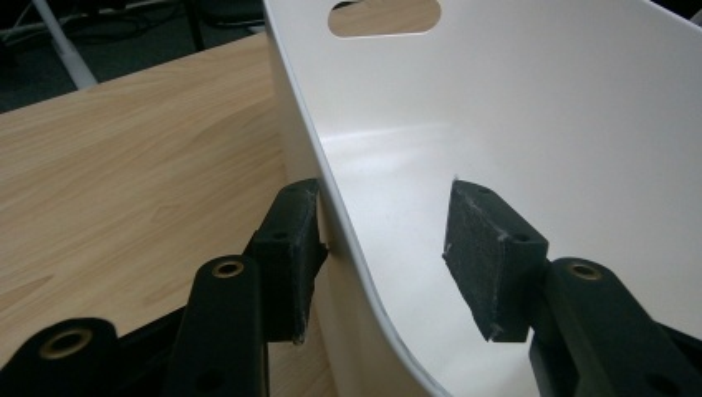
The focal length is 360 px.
distance from camera to the wooden table at x=125, y=166: 28.3 cm
greater camera distance (the white bin at x=530, y=124, point x=419, y=338): the white bin at x=530, y=124
point x=143, y=110 or point x=65, y=192 nearer camera: point x=65, y=192
which farther point x=148, y=55 vs point x=353, y=189: point x=148, y=55
point x=80, y=52 z distance from camera: 148.8 cm
point x=583, y=38 depth (from camera): 22.3 cm
estimated 3D distance, the white bin at x=530, y=124 to the wooden table at x=125, y=166: 31.3 cm
